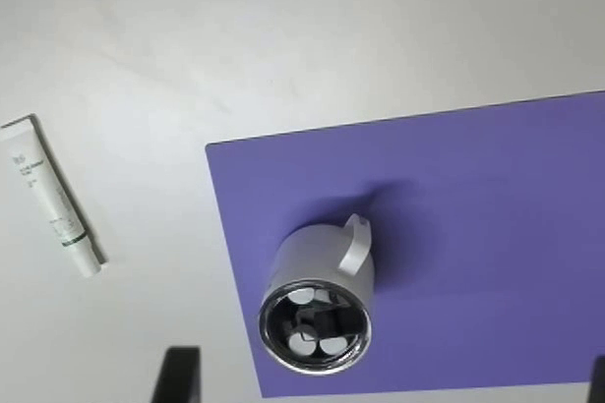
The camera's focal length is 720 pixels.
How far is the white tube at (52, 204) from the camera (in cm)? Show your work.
Actual span ≈ 14.3 cm
Endpoints: (13, 121), (87, 277)
Span in pixels = √((87 − 13)² + (277 − 121)²) = 173 px
Distance from the camera = focal length × actual span / span in pixels = 720 × 14.3 / 173 = 59.5 cm
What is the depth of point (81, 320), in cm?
69.2
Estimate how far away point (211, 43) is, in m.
0.536
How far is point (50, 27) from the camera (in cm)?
54.8
